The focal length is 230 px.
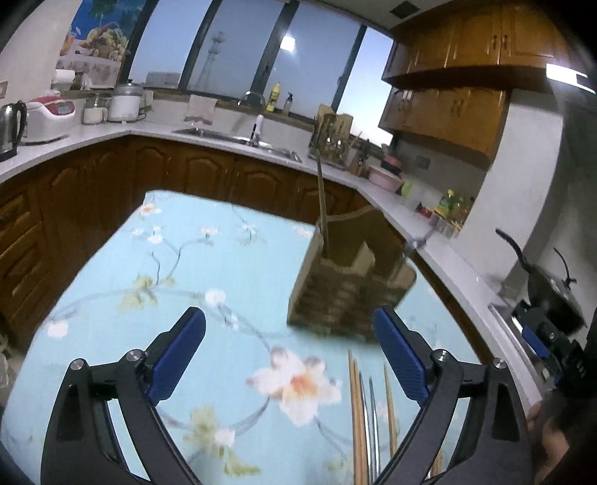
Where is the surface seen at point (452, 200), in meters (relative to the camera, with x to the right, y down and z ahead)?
(0.972, -0.260, 1.081)

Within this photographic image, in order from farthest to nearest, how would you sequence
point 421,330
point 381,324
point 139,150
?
point 139,150 > point 421,330 > point 381,324

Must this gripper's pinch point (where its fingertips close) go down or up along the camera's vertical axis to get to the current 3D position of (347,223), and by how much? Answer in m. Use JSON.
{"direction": "up", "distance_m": 0.064}

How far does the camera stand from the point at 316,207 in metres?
1.375

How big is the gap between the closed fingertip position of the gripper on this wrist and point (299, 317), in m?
0.197

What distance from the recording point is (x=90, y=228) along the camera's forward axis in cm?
91.7

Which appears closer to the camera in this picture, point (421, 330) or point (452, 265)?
point (421, 330)

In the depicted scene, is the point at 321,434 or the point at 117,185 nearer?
the point at 321,434

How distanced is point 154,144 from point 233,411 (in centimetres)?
137.5

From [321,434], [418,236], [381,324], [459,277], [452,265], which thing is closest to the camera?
[381,324]

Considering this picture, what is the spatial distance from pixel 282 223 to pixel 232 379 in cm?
44.3

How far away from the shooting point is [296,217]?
4.587 ft

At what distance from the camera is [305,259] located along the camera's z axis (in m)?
0.327

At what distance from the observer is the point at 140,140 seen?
1.054 m

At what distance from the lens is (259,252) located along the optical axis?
0.459 m

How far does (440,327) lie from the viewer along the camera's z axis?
1.363 feet

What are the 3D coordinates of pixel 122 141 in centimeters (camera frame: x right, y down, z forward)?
(-96.4, -60.7, 99.4)

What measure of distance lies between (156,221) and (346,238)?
37.4 centimetres

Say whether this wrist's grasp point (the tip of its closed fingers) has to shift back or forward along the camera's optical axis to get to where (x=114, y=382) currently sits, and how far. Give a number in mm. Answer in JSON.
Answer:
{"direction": "back", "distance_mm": 81}

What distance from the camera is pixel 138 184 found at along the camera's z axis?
3.897ft

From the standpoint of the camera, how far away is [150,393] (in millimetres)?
54

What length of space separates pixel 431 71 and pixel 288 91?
45.19 inches

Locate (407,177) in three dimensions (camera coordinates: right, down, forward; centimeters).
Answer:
(97.6, -55.0, 163.2)

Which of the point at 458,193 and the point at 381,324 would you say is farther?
the point at 458,193

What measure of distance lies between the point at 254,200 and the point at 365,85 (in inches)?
57.58

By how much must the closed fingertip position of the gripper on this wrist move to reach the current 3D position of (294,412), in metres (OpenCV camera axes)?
(0.008, 0.150, 0.075)

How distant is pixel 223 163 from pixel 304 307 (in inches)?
43.68
